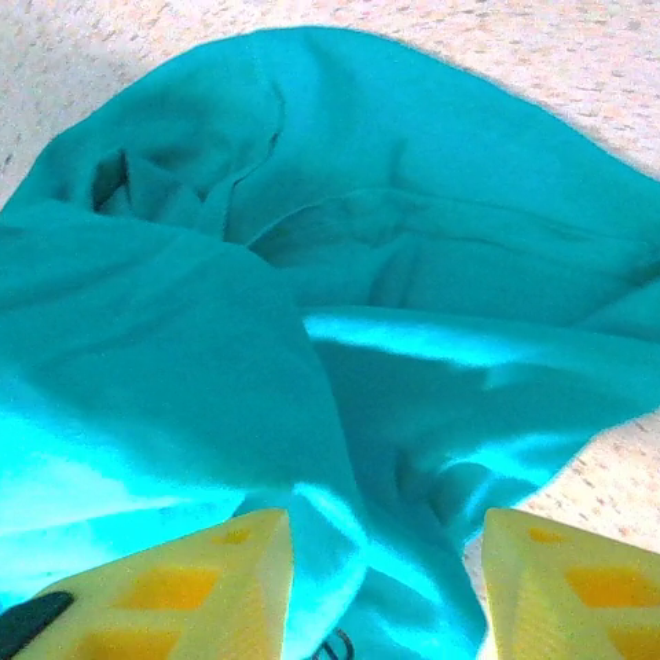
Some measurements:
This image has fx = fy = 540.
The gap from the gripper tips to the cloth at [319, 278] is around thirteen centimetres.
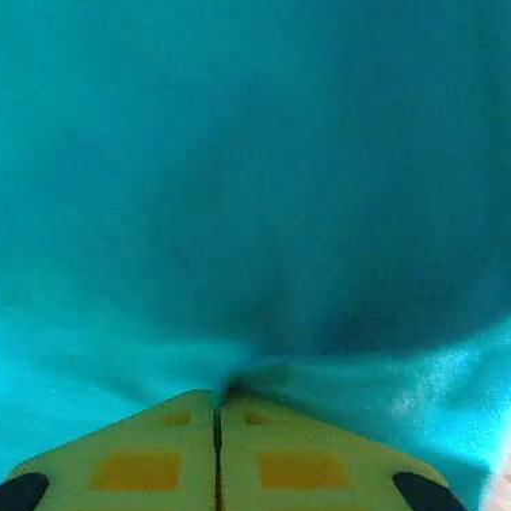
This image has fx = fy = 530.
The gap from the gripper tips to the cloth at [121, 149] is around five centimetres.
